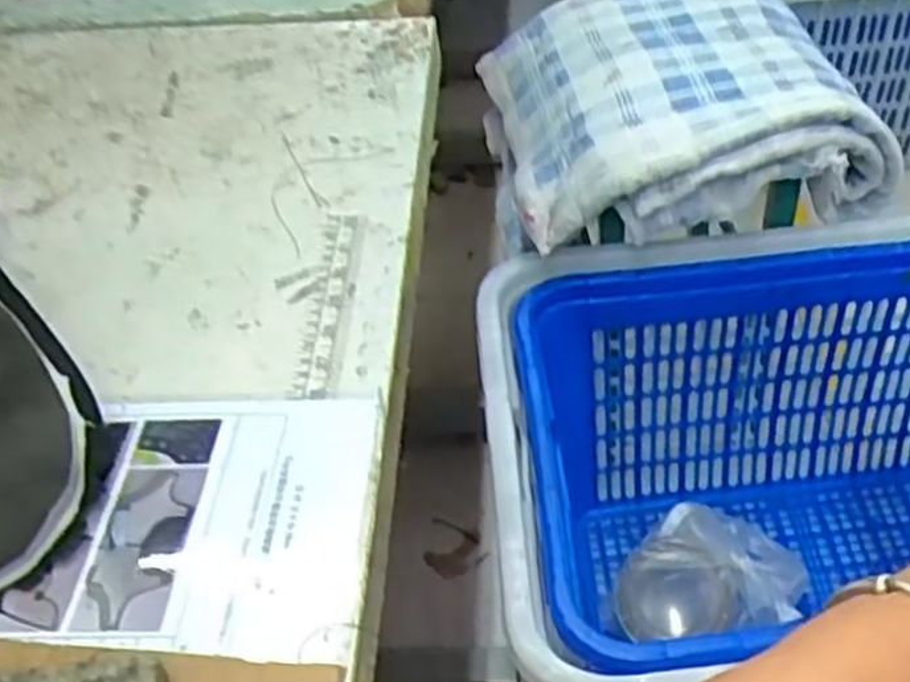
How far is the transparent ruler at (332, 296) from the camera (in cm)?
54.8
